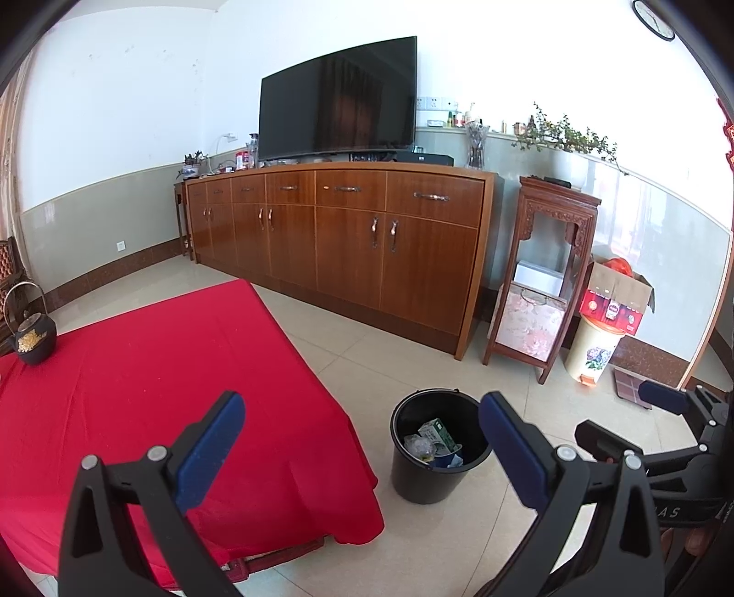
### quick q: the long wooden sideboard near x=344, y=239 farther from cam than the red-clothed counter near x=161, y=368? (Y/N)
Y

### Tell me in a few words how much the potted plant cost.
Can't tell from the photo.

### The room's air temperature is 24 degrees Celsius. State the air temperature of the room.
The room's air temperature is 24 degrees Celsius.

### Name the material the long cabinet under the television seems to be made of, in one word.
Wood

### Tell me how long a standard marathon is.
A standard marathon is about 42.2 kilometres long.

### Need depth of the television near x=337, y=99 from the camera. I need it in meters.
1.23

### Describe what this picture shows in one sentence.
A living room with a red-covered table, a black bin holding some rubbish, a long brown sideboard with a television on it, and a tall carved stand beside it, with gripper jaws in the foreground.

